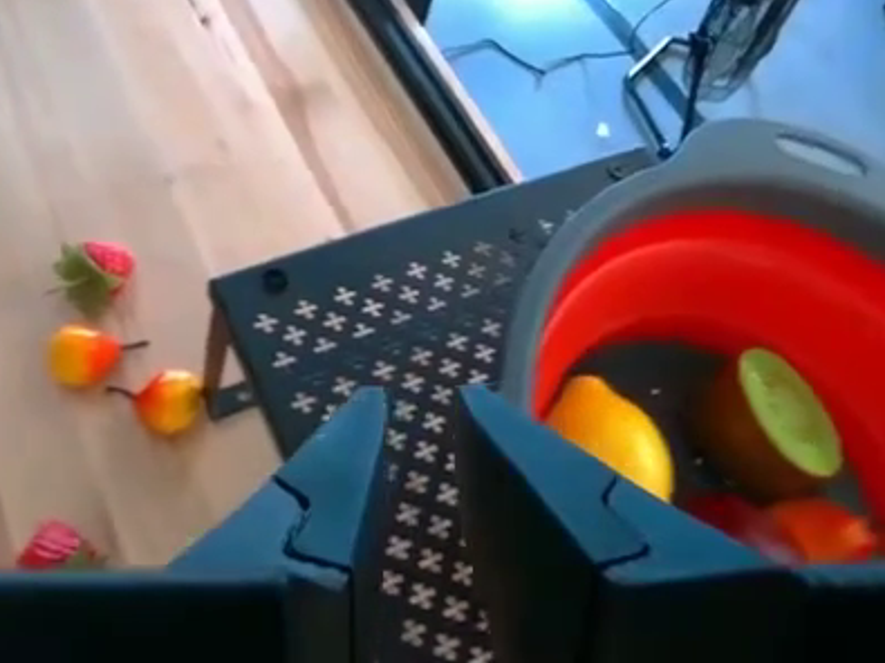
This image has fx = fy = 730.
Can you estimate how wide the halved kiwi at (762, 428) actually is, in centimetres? Approximately 4.5 centimetres.
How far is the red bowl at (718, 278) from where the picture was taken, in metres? Depth: 0.253 metres.
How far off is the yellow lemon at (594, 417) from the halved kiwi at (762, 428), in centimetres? I get 5.8 centimetres.
